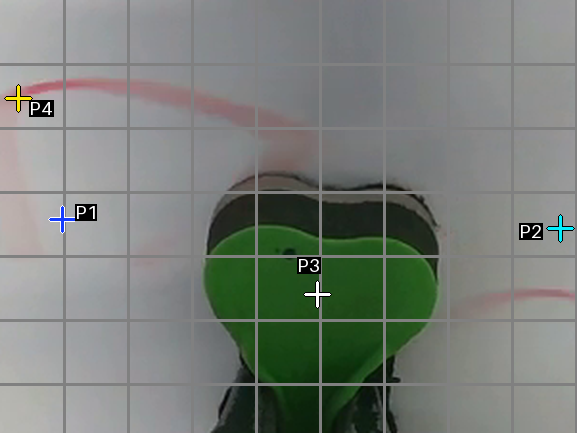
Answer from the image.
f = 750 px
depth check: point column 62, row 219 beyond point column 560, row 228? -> yes
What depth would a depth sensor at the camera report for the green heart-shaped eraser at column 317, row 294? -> The green heart-shaped eraser at column 317, row 294 sits about 116 mm away.
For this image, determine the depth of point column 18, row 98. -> 139 mm or so.
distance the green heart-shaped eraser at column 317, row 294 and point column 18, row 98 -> That's roughly 65 mm.
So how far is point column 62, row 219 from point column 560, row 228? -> 93 mm
